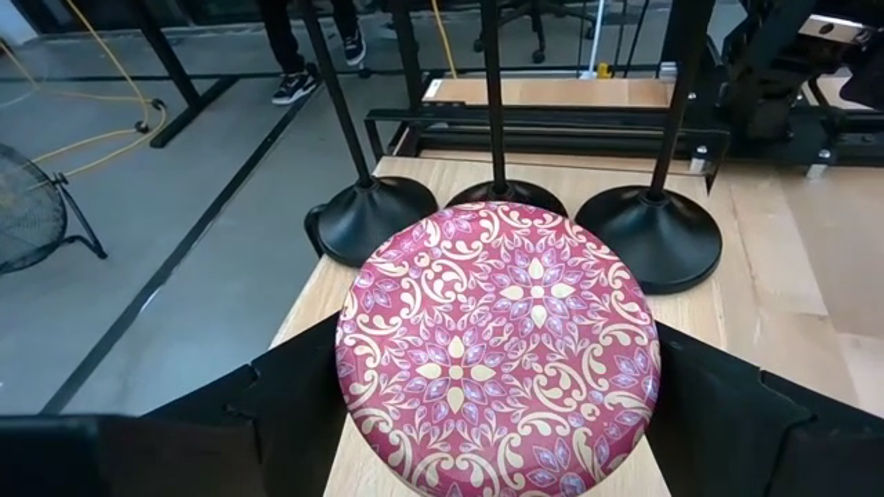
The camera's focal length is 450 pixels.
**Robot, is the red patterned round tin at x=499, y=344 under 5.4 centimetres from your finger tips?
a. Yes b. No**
a

